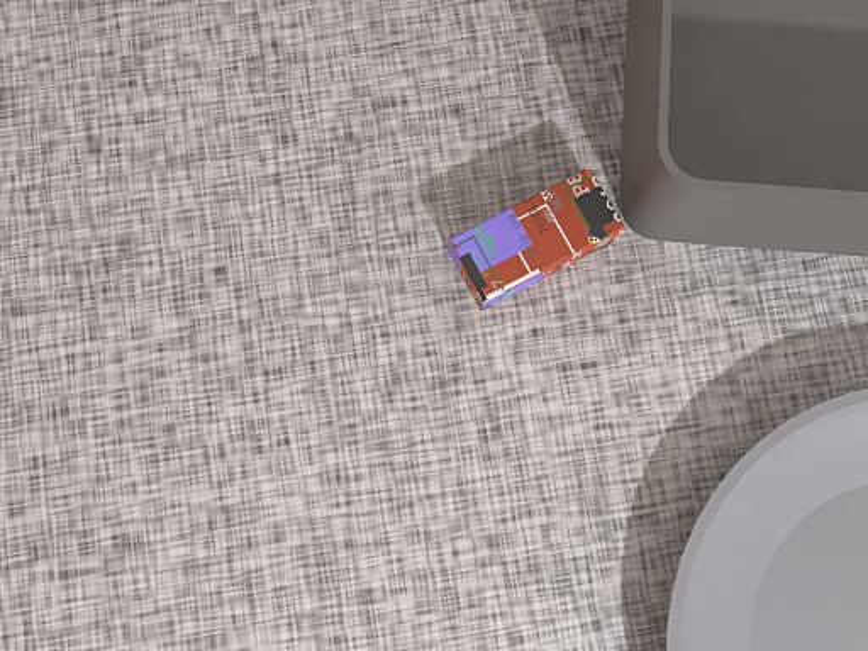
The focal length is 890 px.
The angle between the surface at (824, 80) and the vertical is 90 deg.
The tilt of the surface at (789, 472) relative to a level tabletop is 22 deg.
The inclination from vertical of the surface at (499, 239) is 90 deg.
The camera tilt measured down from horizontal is 80 deg.
